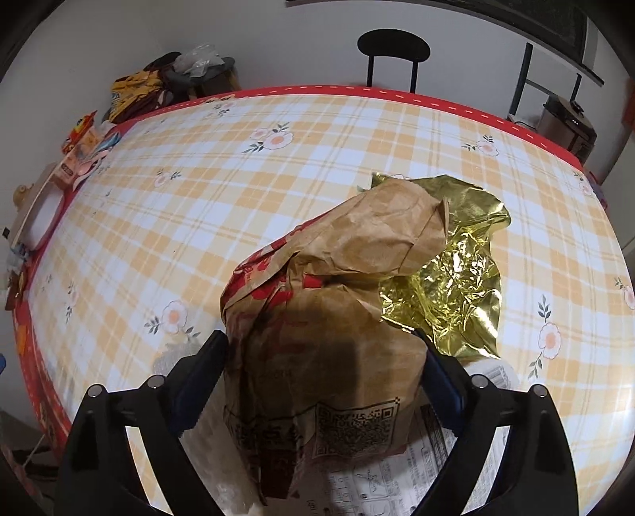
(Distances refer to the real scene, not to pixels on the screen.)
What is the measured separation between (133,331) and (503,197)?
1.290 ft

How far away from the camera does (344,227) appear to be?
0.350ft

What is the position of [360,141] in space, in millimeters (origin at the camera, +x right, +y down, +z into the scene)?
(49, -139, 248)

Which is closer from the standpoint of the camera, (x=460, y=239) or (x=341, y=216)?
(x=341, y=216)

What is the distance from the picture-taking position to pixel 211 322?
0.586 feet

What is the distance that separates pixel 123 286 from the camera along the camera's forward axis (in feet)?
0.698

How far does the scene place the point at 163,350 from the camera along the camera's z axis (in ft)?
0.568

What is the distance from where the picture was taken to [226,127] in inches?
12.51

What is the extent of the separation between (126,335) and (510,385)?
0.315 metres

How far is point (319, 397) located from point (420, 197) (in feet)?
0.332

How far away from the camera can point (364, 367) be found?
0.278ft

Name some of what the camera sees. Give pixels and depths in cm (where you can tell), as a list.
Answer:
- printed paper sheet [401, 480]
- brown paper bag [337, 317]: 8.9 cm
- gold foil wrapper [448, 274]: 14.7 cm

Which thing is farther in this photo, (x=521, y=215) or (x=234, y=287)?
(x=521, y=215)

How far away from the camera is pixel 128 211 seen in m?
0.273

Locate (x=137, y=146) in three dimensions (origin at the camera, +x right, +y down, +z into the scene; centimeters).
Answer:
(-39.1, -25.7, 38.3)

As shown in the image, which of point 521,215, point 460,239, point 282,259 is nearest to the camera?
point 282,259

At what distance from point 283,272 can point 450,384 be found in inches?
3.08

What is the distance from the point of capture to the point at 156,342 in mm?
177
